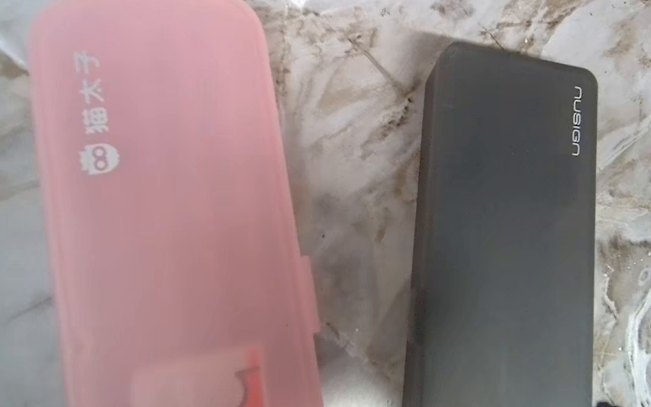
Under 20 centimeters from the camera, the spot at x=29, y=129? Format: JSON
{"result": true}
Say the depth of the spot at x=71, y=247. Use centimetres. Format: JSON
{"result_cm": 14}
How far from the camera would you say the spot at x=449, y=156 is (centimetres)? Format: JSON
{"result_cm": 14}
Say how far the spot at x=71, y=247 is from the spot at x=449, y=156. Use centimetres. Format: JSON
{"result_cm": 12}
